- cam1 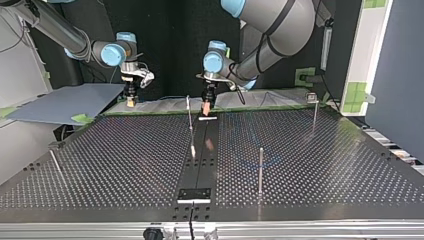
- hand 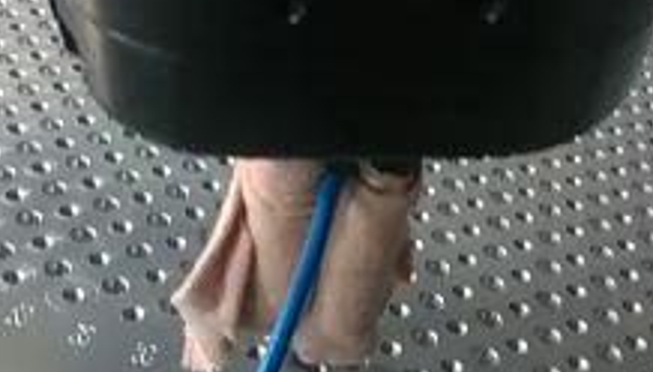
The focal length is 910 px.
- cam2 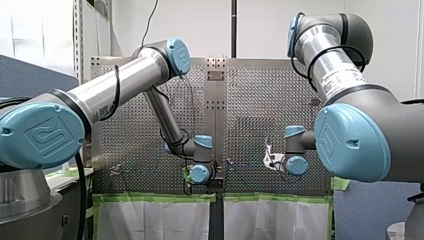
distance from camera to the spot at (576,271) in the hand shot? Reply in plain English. Relative to the camera, the spot at (576,271) in the hand shot sits at a depth of 0.347 m.
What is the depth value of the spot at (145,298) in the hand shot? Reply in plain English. The picture puts the spot at (145,298) in the hand shot at a depth of 0.285 m.
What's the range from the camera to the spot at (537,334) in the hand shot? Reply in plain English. The camera depth at the spot at (537,334) in the hand shot is 0.312 m.
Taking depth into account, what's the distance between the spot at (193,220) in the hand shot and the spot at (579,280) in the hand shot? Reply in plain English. The straight-line distance between the spot at (193,220) in the hand shot and the spot at (579,280) in the hand shot is 0.144 m.
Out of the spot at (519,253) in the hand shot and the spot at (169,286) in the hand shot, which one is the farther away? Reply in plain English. Of the two, the spot at (519,253) in the hand shot and the spot at (169,286) in the hand shot, the farther is the spot at (519,253) in the hand shot.
